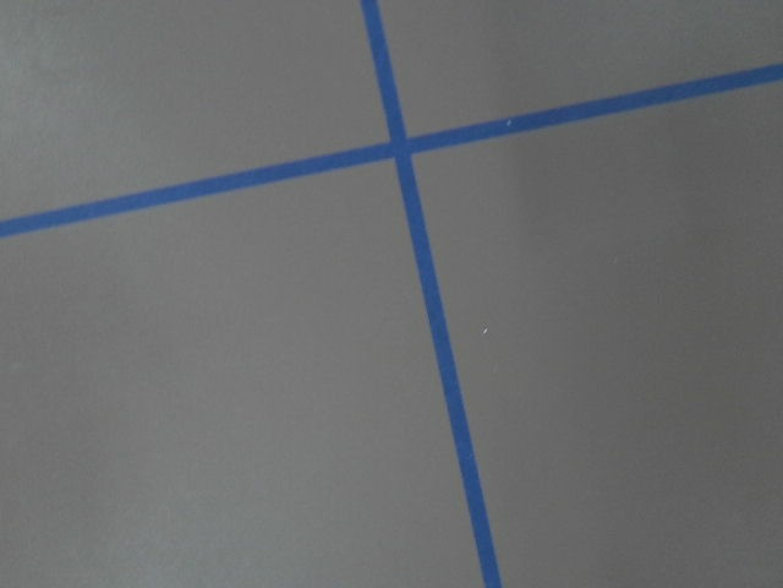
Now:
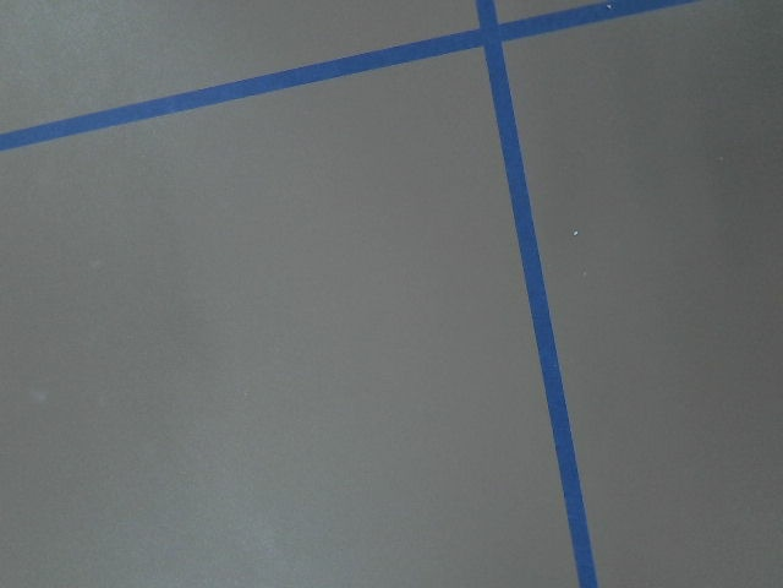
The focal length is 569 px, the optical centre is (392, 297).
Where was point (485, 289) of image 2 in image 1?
[402, 386]
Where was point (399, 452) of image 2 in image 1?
[324, 546]
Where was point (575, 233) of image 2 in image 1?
[484, 331]
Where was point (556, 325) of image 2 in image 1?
[469, 418]
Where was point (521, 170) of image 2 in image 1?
[433, 273]
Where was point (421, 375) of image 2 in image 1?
[343, 470]
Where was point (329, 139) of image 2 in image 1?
[250, 244]
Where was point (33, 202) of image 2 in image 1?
out of view
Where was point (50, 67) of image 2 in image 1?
out of view
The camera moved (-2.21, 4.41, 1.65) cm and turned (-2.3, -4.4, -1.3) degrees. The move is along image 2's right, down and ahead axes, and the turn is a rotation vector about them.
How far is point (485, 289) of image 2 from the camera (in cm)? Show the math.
Match in image 1: (402, 386)
Lens distortion: small
Without the rotation = (402, 386) rotated by (2.3, 4.4, 1.3) degrees = (444, 364)
Parallax in y = 364 - 289 = 75 px
Pixels from centre = 364 - 297 = 67 px
Depth = (focal length * move down - pixels from centre * move ahead) / parallax = (569 * 4.41 - 67 * 1.65) / 75 = (2509.29 - 110.55) / 75 = 2398.74 / 75 = 32.0 cm
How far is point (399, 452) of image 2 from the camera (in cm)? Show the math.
Match in image 1: (324, 546)
Lens distortion: small
Without the rotation = (324, 546) rotated by (2.3, 4.4, 1.3) degrees = (364, 517)
Parallax in y = 517 - 452 = 65 px
Pixels from centre = 517 - 297 = 220 px
Depth = (focal length * move down - pixels from centre * move ahead) / parallax = (569 * 4.41 - 220 * 1.65) / 65 = (2509.29 - 363) / 65 = 2146.29 / 65 = 33.0 cm
